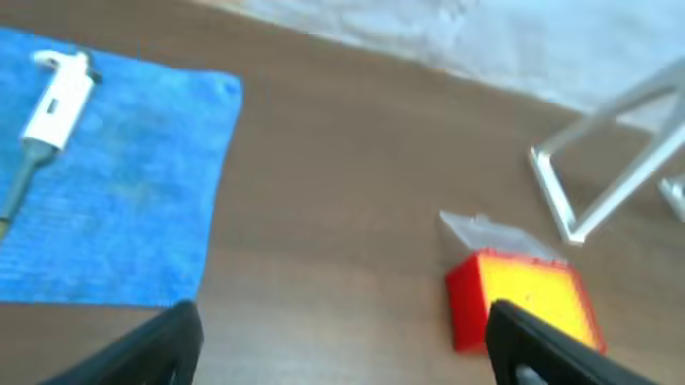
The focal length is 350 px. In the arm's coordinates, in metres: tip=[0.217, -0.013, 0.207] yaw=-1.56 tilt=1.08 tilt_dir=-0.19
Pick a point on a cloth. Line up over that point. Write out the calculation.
Cloth: at (127, 203)
Where the gripper would land: (249, 380)
Error right in the picture ≈ -0.138 m
Error up in the picture ≈ 0.137 m
Picture right, in the arm's axes = (cos(yaw), sin(yaw)) = (cos(-1.56), sin(-1.56)) = (0.011, -1.000)
Picture up, in the arm's axes = (-sin(yaw), cos(yaw)) = (1.000, 0.011)
Move = error right * picture right + error up * picture up = -0.138 * (0.011, -1.000) + 0.137 * (1.000, 0.011) = (0.135, 0.140) m
Goal = tip + move = (0.217, -0.013) + (0.135, 0.140) = (0.352, 0.127) m
Length of the move = sqrt(0.135^2 + 0.140^2) = 0.194 m
Already lined up (within 0.02 m)? 0.194 >= 0.02, so no
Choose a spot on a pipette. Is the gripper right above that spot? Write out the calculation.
Pipette: at (54, 102)
Where the gripper would land: (249, 380)
Error right in the picture ≈ -0.233 m
Error up in the picture ≈ 0.225 m
Picture right, in the arm's axes = (cos(yaw), sin(yaw)) = (cos(-1.56), sin(-1.56)) = (0.011, -1.000)
Picture up, in the arm's axes = (-sin(yaw), cos(yaw)) = (1.000, 0.011)
Move = error right * picture right + error up * picture up = -0.233 * (0.011, -1.000) + 0.225 * (1.000, 0.011) = (0.222, 0.235) m
Goal = tip + move = (0.217, -0.013) + (0.222, 0.235) = (0.439, 0.222) m
Length of the move = sqrt(0.222^2 + 0.235^2) = 0.323 m
Lined up (within 0.02 m)? 0.323 >= 0.02, so no
